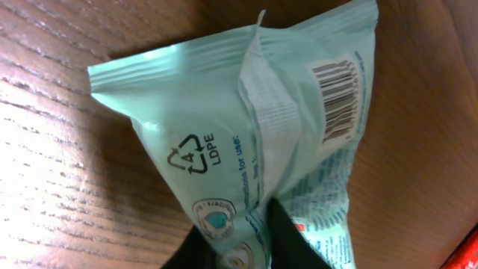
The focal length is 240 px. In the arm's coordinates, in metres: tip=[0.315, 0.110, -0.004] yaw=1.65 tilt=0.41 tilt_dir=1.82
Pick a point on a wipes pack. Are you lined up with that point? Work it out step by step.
Wipes pack: pixel (243, 100)
Going straight down, the gripper lands at: (227, 207)
Error right in the picture ≈ 0.001 m
Error up in the picture ≈ 0.049 m
Picture right, in the arm's axes = (cos(yaw), sin(yaw)) = (cos(1.65), sin(1.65)) = (-0.079, 0.997)
Picture up, in the arm's axes = (-sin(yaw), cos(yaw)) = (-0.997, -0.079)
Move = error right × picture right + error up × picture up = 0.001 × (-0.079, 0.997) + 0.049 × (-0.997, -0.079) = (-0.049, -0.003) m
Target = tip + move = (0.315, 0.110) + (-0.049, -0.003) = (0.266, 0.107) m
Length of the move = √((-0.049)² + (-0.003)²) = 0.049 m
Lined up (within 0.02 m)? 0.049 ≥ 0.02, so no
